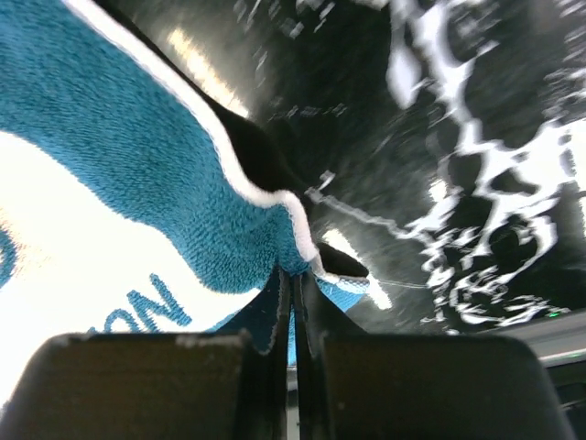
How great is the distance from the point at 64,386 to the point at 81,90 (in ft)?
0.310

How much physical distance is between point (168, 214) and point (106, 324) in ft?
0.242

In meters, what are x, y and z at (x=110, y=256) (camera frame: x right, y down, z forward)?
(-0.072, 0.012, 0.137)

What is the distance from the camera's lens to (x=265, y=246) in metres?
0.129

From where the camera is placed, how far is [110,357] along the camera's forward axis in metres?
0.033

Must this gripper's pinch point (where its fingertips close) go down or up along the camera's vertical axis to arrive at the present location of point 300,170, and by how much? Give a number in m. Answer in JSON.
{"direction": "up", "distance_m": 0.037}

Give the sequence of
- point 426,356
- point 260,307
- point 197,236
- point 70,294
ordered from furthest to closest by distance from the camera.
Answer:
1. point 70,294
2. point 197,236
3. point 260,307
4. point 426,356

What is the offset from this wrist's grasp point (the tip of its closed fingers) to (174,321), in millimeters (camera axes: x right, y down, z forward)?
(-51, 23, 5)

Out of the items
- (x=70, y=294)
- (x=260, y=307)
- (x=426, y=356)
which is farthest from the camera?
(x=70, y=294)

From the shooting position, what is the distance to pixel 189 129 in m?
0.106

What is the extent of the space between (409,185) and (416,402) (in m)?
0.100

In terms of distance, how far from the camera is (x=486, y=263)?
146 mm

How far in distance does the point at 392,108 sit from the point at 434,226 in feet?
0.168

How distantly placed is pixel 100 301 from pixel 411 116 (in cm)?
14.2

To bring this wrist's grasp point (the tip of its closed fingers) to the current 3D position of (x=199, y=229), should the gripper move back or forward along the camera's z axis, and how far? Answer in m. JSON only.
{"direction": "back", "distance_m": 0.023}

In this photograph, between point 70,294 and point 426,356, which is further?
point 70,294

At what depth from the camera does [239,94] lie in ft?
0.338

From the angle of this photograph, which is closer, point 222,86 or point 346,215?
point 222,86

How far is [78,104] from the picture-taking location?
102 millimetres

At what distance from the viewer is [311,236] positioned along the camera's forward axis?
0.140 metres

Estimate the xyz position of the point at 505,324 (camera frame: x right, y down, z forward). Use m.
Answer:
(0.103, 0.050, 0.174)

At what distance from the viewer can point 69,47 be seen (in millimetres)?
93

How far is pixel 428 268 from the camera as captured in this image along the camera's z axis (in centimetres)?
14.9

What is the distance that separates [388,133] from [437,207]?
0.118 ft

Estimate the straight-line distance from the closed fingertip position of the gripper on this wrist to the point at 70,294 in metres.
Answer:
0.094

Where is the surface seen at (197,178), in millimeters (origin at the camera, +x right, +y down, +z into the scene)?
(-32, -15, 115)

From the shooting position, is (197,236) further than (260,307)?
Yes
